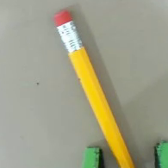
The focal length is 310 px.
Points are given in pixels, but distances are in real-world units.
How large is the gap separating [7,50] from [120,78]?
2.12 inches

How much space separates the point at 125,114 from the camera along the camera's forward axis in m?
0.148

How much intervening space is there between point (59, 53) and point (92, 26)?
20 millimetres

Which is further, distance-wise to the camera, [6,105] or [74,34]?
[6,105]

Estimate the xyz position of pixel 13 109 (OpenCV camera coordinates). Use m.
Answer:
(-0.036, 0.013, 0.154)

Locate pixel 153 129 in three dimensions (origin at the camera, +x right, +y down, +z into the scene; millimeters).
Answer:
(34, 23, 149)

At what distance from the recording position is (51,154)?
162mm

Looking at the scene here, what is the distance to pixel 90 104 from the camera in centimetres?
14.8

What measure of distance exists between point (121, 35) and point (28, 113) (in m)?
0.060

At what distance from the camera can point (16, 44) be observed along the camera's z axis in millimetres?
140

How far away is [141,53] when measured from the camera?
13.6 centimetres

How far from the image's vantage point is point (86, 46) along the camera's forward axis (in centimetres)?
13.7

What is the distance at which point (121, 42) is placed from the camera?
135 mm

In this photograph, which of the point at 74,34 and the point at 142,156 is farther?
the point at 142,156

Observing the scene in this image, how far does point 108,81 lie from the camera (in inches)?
5.61

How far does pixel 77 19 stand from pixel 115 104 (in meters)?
0.044
